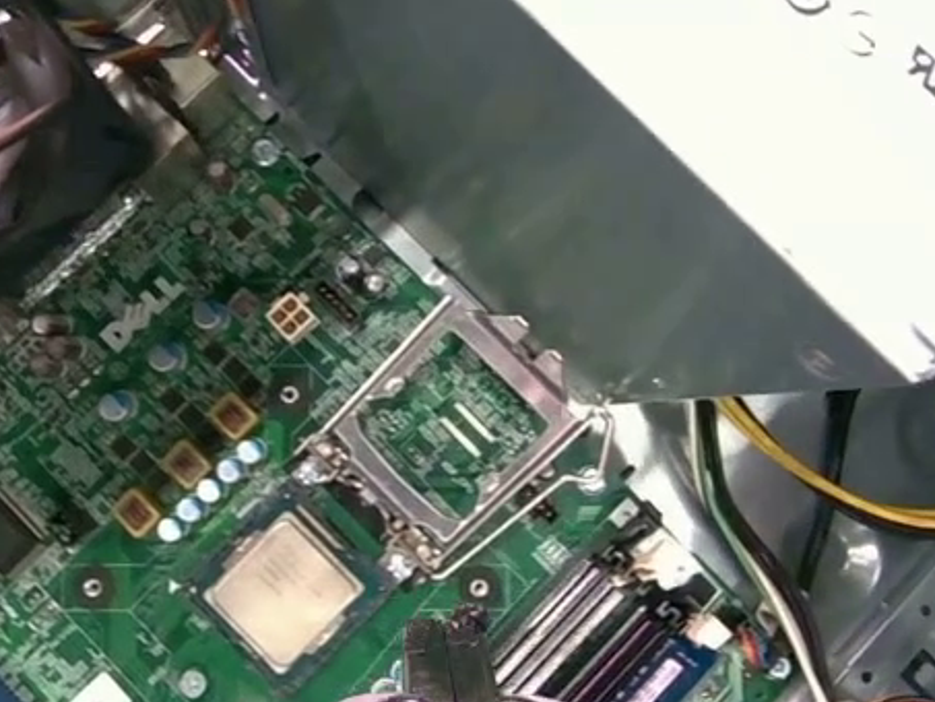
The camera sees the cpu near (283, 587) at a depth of 22 centimetres.
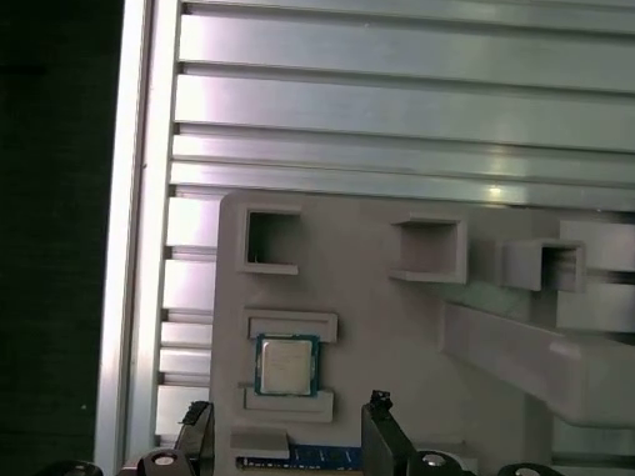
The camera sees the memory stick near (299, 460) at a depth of 29 centimetres.
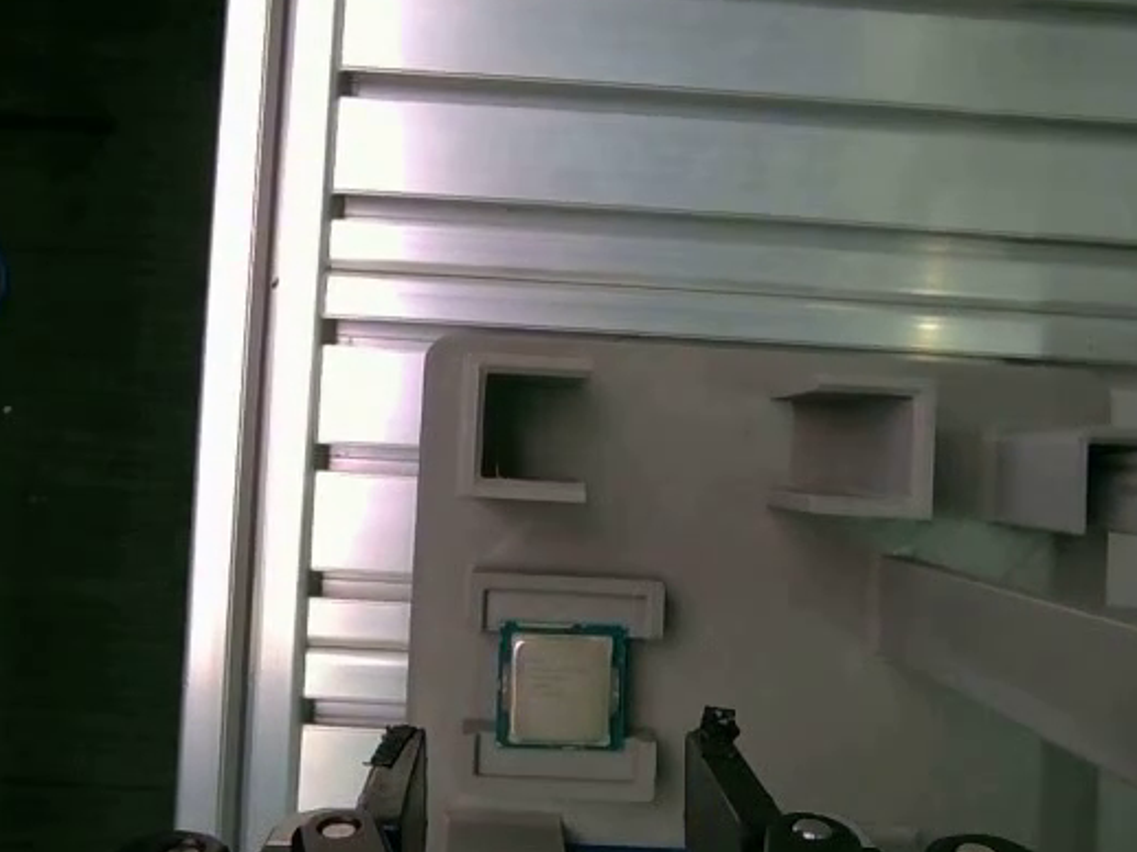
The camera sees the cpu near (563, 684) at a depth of 25 centimetres.
